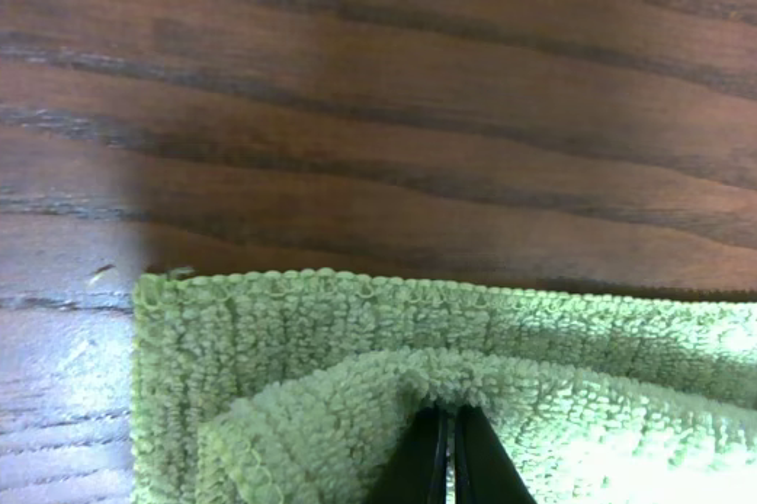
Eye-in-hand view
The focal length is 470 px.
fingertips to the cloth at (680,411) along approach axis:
9mm
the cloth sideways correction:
53mm to the right
